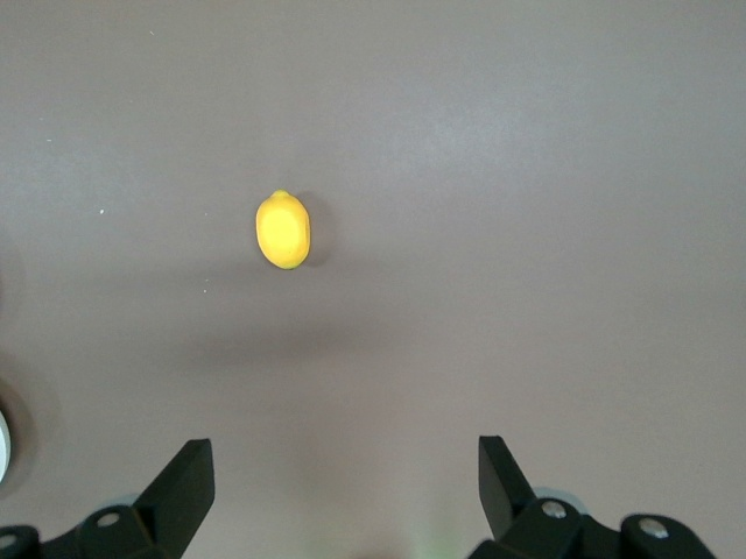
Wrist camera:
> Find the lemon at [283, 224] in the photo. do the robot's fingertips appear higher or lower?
lower
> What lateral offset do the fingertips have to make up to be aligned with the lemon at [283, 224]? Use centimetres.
8.8 centimetres to the left
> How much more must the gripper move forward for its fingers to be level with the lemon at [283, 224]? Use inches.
13.7 inches
